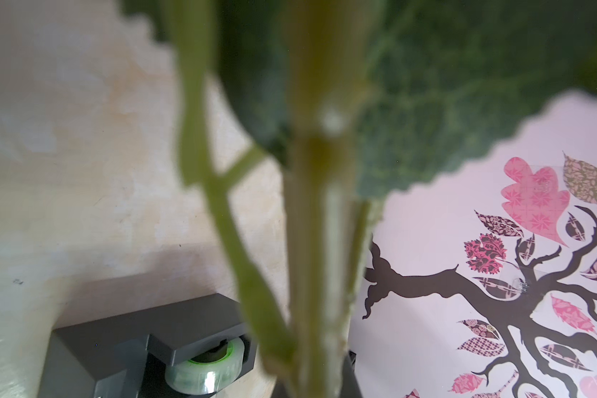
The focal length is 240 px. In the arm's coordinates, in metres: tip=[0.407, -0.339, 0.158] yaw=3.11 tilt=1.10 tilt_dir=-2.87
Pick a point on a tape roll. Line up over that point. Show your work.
Tape roll: at (193, 377)
Spot straight below the gripper: (127, 268)
Error right in the picture: about 0.002 m
Error up in the picture: about -0.055 m
Picture right, in the arm's axes = (cos(yaw), sin(yaw)) = (cos(3.11), sin(3.11)) = (-1.000, 0.032)
Picture up, in the arm's axes = (-sin(yaw), cos(yaw)) = (-0.032, -1.000)
Move = error right * picture right + error up * picture up = 0.002 * (-1.000, 0.032) + (-0.055) * (-0.032, -1.000) = (0.000, 0.055) m
Goal = tip + move = (0.407, -0.339) + (0.000, 0.055) = (0.407, -0.284) m
Distance to move = sqrt(0.000^2 + 0.055^2) = 0.055 m
Lined up before the move (within 0.02 m)? 0.055 >= 0.02, so no
